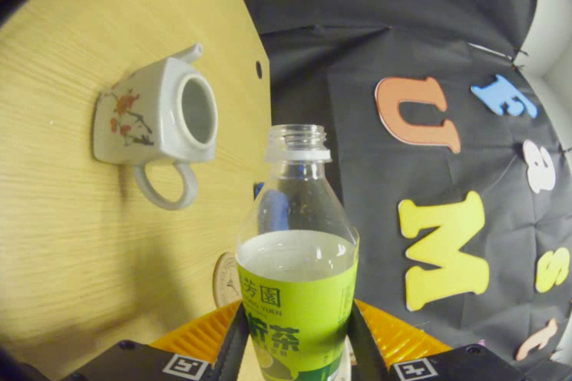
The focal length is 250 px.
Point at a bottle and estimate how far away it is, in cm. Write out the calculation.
Pixel: (299, 237)
Edges: (236, 259), (357, 259)
Span in pixels = 357 - 236 = 121 px
Actual span ≈ 5.6 cm
Distance from the camera = focal length · actual span / span in pixels = 250 · 5.6 / 121 = 11.6 cm
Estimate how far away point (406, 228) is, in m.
0.654
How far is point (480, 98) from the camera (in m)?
0.793
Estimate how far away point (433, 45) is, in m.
0.863
